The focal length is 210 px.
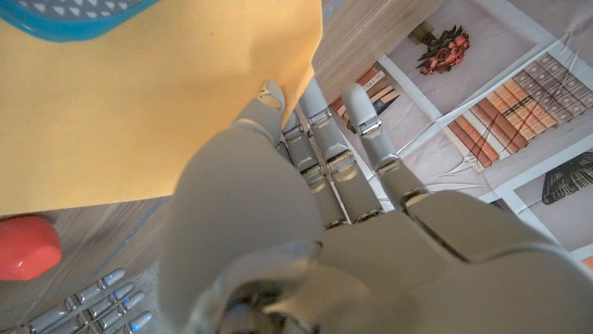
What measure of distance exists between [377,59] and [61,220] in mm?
594

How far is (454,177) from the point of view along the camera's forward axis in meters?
0.408

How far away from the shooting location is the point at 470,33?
1.302 feet

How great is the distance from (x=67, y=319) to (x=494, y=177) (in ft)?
2.235

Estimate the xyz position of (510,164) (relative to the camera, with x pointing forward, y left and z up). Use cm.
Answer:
(37.2, -39.5, 1.3)

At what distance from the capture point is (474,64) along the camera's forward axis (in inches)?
15.44

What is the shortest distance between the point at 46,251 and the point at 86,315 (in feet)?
0.345

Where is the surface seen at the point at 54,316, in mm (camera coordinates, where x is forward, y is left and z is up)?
(244, 281, -157)

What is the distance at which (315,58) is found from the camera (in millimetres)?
310

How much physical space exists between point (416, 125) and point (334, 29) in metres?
0.266

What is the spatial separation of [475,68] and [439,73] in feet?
0.186

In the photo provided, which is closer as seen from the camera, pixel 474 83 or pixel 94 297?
pixel 94 297

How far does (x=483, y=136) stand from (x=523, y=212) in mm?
141

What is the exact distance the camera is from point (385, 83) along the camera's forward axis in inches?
17.97

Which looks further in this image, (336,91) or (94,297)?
(336,91)

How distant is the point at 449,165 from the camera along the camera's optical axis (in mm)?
410

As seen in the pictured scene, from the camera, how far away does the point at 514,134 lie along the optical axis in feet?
1.209

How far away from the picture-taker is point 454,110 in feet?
1.328

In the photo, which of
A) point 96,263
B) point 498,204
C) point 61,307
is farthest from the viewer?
point 96,263

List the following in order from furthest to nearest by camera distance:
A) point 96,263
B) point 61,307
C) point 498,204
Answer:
point 96,263 > point 498,204 > point 61,307

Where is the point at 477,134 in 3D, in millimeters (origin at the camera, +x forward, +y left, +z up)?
(390, -351, 66)

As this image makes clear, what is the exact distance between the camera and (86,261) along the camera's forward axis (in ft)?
1.301

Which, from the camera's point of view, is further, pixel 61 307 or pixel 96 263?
pixel 96 263
